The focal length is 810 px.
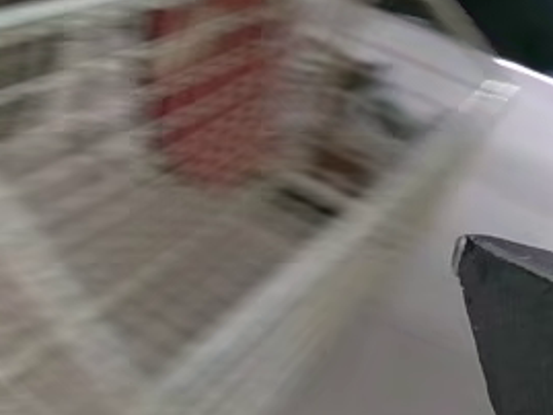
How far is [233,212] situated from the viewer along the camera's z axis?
1.305 feet

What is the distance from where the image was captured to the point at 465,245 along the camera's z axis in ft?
0.349

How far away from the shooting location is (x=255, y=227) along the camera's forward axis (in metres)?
0.393

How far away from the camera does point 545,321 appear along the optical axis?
0.284 ft

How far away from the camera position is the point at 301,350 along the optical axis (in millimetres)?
329

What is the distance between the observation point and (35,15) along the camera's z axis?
17.5 centimetres

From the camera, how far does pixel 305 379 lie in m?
0.313

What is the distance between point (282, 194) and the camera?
41.9 centimetres

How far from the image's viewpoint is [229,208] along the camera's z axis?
400 millimetres
